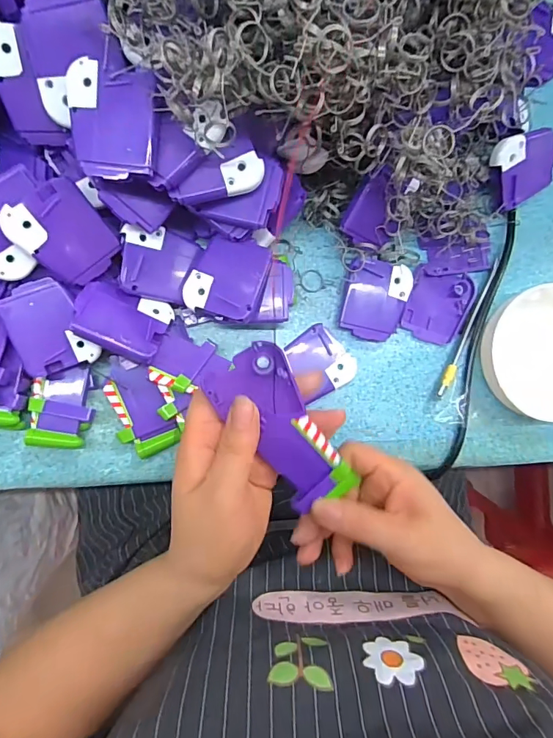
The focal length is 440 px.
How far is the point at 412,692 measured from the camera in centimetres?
23.8

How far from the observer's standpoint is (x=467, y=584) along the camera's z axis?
0.904 feet

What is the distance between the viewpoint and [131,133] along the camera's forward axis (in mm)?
251

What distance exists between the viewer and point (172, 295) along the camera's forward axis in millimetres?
328

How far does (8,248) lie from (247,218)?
15.2 cm

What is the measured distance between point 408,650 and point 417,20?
0.368m

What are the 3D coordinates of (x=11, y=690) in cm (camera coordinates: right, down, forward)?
(-17.2, 20.9, 28.4)

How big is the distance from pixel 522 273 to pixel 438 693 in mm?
315

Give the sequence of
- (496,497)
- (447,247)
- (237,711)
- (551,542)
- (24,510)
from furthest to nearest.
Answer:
(496,497) → (551,542) → (24,510) → (447,247) → (237,711)

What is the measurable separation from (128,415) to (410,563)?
219 mm

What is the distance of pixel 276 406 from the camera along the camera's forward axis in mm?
266

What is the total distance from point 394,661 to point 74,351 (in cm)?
28.1

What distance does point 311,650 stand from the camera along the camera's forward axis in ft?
0.857

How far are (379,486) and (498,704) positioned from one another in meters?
0.125

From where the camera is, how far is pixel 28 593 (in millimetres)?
673

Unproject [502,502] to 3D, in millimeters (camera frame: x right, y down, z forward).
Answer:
(581, 342, 1124)

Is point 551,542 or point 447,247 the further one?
point 551,542

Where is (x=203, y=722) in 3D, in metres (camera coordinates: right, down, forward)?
(-0.037, 0.181, 0.224)

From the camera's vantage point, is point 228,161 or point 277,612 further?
point 277,612

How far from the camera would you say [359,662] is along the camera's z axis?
0.836 feet

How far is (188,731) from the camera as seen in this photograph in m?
0.221

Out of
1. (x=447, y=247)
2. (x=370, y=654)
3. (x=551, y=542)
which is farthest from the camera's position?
(x=551, y=542)

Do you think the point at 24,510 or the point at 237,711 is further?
the point at 24,510
